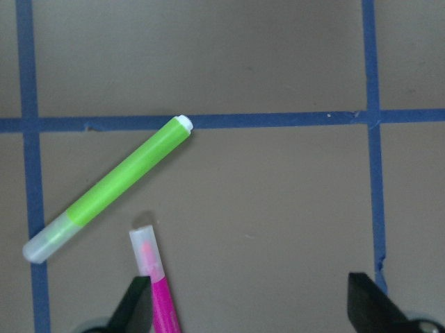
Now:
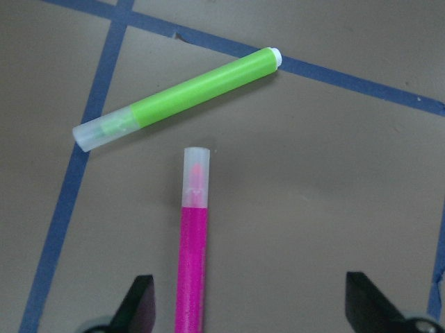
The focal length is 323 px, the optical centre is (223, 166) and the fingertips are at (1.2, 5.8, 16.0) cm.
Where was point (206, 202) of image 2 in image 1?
[162, 272]
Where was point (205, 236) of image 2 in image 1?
[171, 300]
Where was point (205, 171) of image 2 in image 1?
[153, 246]
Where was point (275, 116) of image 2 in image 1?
[203, 173]
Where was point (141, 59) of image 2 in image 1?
[63, 160]
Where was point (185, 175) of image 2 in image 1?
[136, 256]
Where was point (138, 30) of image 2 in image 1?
[50, 134]
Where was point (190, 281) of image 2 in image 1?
out of view
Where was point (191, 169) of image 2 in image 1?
[140, 250]
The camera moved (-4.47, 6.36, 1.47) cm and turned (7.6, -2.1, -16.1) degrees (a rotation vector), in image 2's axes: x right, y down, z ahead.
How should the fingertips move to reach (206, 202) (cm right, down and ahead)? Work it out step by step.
Match in image 1: (162, 272)
Lens distortion: small
Without the rotation = (162, 272) rotated by (-7.6, 2.1, 16.1) degrees = (137, 299)
Parallax in y = 299 - 202 = 97 px
Pixels from centre = 299 - 166 = 133 px
Depth = (focal length × move down - pixels from centre × move ahead) / parallax = (323 × 6.36 - 133 × 1.47) / 97 = (2054.28 - 195.51) / 97 = 1858.77 / 97 = 19.2 cm
Right of the camera = (x - centre x) × depth / focal length = (206 - 223) × 19.2 / 323 = -1.0 cm
Down from the camera = (y - centre y) × depth / focal length = (202 - 166) × 19.2 / 323 = 2.1 cm
From the fingertips = (right, down, depth) - fingertips = (-1.0, 2.1, 19.2) - (1.2, 5.8, 16.0) = (-2.2, -3.7, 3.2) cm
Would closing now pinch that exact spot? no
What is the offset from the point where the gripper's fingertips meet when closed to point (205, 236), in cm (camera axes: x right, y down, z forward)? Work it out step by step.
Match in image 1: (171, 300)
Lens distortion: small
Without the rotation = (171, 300) rotated by (-7.6, 2.1, 16.1) degrees = (137, 332)
Parallax in y = 332 - 236 = 96 px
Pixels from centre = 332 - 166 = 166 px
Depth = (focal length × move down - pixels from centre × move ahead) / parallax = (323 × 6.36 - 166 × 1.47) / 96 = (2054.28 - 244.02) / 96 = 1810.26 / 96 = 18.9 cm
Right of the camera = (x - centre x) × depth / focal length = (205 - 223) × 18.9 / 323 = -1.1 cm
Down from the camera = (y - centre y) × depth / focal length = (236 - 166) × 18.9 / 323 = 4.1 cm
From the fingertips = (right, down, depth) - fingertips = (-1.1, 4.1, 18.9) - (1.2, 5.8, 16.0) = (-2.3, -1.7, 2.9) cm
Would closing now pinch that exact spot? no
